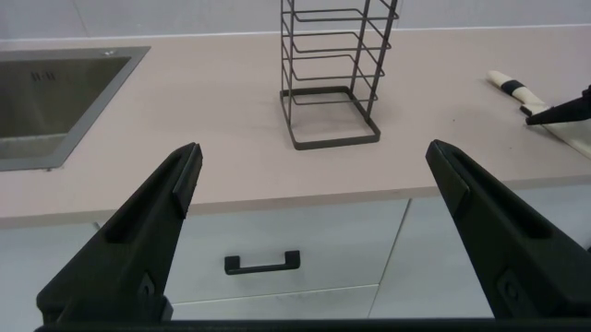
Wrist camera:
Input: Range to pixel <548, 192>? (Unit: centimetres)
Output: 38.3 centimeters
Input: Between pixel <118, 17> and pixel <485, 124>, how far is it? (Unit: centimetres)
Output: 80.5 centimeters
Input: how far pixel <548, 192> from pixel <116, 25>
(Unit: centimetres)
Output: 90.4 centimeters
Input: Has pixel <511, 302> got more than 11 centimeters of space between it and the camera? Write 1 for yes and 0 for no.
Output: 0
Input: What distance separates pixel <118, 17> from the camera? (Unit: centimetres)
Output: 71.9 centimeters
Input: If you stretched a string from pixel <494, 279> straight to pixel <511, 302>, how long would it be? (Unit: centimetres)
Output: 0.8 centimeters
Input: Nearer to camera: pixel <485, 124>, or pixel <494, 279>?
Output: Pixel <494, 279>
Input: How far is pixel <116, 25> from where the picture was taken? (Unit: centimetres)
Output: 72.8 centimeters
